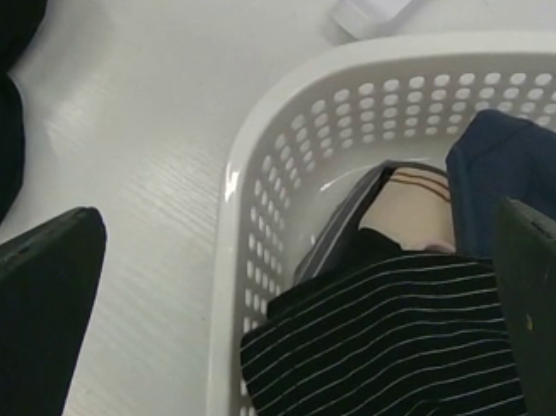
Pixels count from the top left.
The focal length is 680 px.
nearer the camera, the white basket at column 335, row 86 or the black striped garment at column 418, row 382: black striped garment
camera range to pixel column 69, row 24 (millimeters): 395
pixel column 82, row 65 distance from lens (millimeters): 388
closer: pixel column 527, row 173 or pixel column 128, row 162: pixel column 527, row 173
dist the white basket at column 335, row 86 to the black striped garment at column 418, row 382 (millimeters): 136
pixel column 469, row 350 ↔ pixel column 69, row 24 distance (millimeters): 300
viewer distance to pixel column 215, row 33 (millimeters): 387
